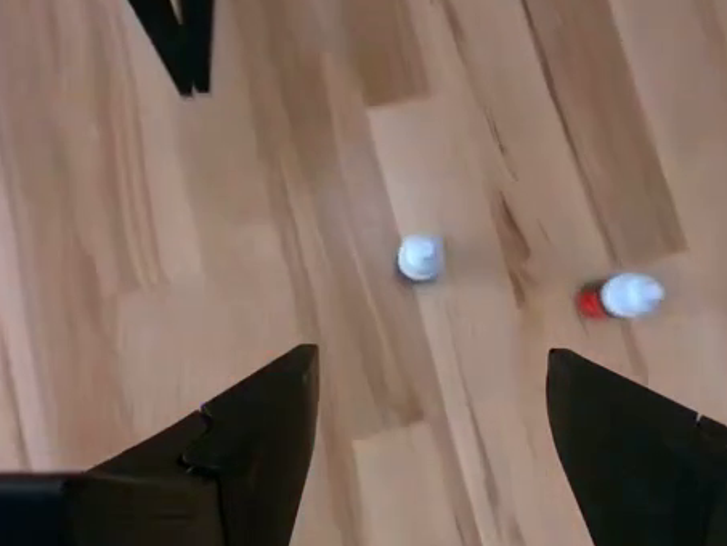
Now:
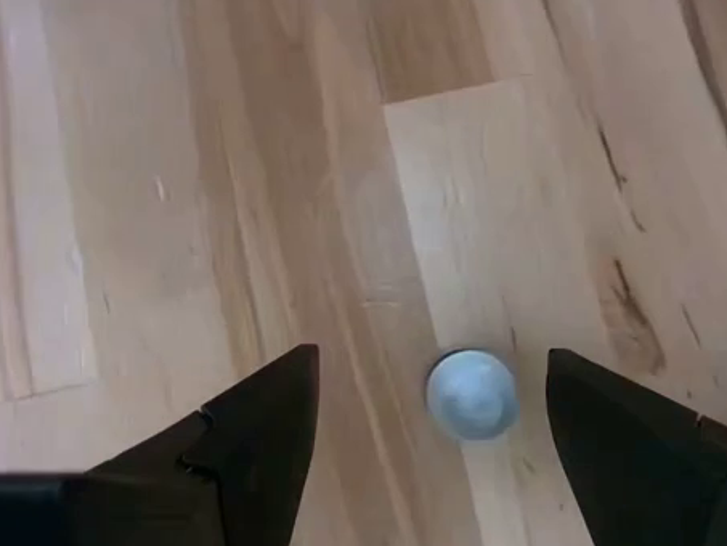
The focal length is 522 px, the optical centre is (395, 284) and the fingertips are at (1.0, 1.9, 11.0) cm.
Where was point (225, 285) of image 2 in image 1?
[279, 220]
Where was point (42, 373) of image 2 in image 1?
[168, 267]
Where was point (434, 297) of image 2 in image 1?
[402, 227]
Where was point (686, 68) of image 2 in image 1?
[534, 72]
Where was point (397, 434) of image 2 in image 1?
[381, 299]
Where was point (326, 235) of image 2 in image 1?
[338, 193]
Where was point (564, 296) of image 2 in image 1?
[473, 218]
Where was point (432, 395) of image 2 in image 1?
[399, 268]
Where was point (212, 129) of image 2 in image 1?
[266, 127]
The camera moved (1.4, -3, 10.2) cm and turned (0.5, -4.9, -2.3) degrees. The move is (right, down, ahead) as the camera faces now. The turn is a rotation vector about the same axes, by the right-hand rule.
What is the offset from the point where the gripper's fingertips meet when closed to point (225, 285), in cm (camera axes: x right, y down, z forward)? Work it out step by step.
In image 1: (279, 220)
Lens distortion: small
With the camera's turn undone = (279, 220) rotated by (-0.5, 4.9, 2.3) degrees = (328, 222)
Shift in x = 328 - 225 = 103 px
Pixels from centre = 328 - 395 = -67 px
Depth = (focal length · move right - pixels from centre · move ahead) / shift = (522 · 1.4 - (-67) · 10.2) / 103 = (730.8 - (-683.4)) / 103 = 1414.2 / 103 = 13.7 cm
Right of the camera = (x - centre x) · depth / focal length = (225 - 395) · 13.7 / 522 = -4.5 cm
Down from the camera = (y - centre y) · depth / focal length = (285 - 284) · 13.7 / 522 = 0.0 cm
Offset = (right, down, depth) - fingertips = (-4.5, 0.0, 13.7) - (1.0, 1.9, 11.0) = (-5.5, -1.9, 2.7) cm
Would closing now pinch that exact spot? no
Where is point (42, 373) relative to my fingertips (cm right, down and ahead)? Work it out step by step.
In image 1: (168, 267)
Lens distortion: small
With the camera's turn undone = (168, 267) rotated by (-0.5, 4.9, 2.3) degrees = (220, 264)
Shift in x = 220 - 42 = 178 px
Pixels from centre = 220 - 395 = -175 px
Depth = (focal length · move right - pixels from centre · move ahead) / shift = (522 · 1.4 - (-175) · 10.2) / 178 = (730.8 - (-1785)) / 178 = 2515.8 / 178 = 14.1 cm
Right of the camera ≈ -9.7 cm
Down from the camera ≈ 2.4 cm
Offset = (right, down, depth) - fingertips = (-9.7, 2.4, 14.1) - (1.0, 1.9, 11.0) = (-10.7, 0.5, 3.1) cm
Would closing now pinch that exact spot? no
